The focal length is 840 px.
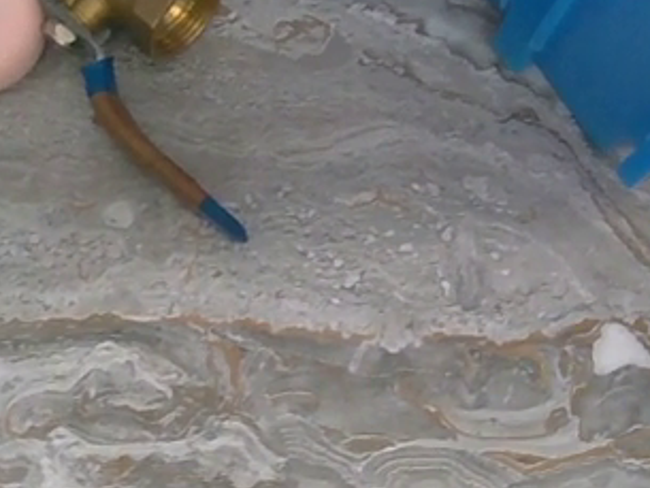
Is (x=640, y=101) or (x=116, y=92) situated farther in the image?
(x=116, y=92)

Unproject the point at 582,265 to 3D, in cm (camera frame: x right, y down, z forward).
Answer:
(9.2, 0.8, 29.9)

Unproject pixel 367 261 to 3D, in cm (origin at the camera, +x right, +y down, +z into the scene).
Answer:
(1.5, 0.6, 29.2)

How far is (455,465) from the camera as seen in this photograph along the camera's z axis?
0.28 metres

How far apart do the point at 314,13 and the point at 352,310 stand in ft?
0.37

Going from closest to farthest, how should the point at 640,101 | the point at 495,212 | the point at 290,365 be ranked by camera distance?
1. the point at 640,101
2. the point at 290,365
3. the point at 495,212

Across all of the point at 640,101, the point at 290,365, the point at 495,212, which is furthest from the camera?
the point at 495,212

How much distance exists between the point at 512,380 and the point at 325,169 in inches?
3.87

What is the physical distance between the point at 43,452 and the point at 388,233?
0.14 meters

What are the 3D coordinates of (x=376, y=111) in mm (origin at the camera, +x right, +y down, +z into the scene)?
(18, -47, 307)

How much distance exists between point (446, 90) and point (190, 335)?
129mm

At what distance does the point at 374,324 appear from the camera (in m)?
0.29

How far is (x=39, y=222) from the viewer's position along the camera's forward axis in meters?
0.28

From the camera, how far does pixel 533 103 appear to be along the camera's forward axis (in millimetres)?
313

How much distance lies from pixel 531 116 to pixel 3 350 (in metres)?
0.20

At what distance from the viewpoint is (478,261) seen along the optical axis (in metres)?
0.29

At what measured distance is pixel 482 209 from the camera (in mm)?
301

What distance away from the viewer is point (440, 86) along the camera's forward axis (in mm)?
312

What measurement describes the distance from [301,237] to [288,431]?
67 mm

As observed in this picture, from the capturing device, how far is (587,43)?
270 millimetres

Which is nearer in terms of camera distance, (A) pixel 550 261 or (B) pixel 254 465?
(B) pixel 254 465

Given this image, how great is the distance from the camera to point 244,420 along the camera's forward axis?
0.27 metres

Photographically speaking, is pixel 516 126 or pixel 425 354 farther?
pixel 516 126
